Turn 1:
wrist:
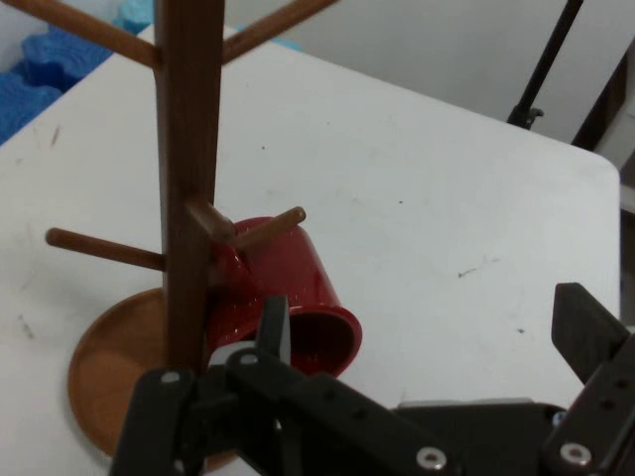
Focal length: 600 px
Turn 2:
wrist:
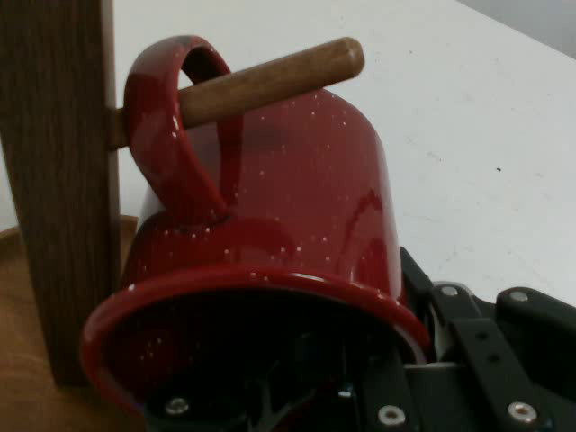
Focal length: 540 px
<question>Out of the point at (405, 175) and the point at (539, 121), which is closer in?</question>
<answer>the point at (405, 175)</answer>
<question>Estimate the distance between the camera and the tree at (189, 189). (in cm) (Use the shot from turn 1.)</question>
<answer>26.3 cm</answer>
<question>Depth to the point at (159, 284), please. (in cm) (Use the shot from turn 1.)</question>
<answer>45.9 cm</answer>
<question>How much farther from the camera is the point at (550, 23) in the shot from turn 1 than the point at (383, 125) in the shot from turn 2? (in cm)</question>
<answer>65.7 cm</answer>
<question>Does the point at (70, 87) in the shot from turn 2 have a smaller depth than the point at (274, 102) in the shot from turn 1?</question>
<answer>yes</answer>
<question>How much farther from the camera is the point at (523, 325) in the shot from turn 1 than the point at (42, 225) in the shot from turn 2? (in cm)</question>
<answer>37.6 cm</answer>
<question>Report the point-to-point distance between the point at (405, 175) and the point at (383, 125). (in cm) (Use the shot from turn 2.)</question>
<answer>4.6 cm</answer>
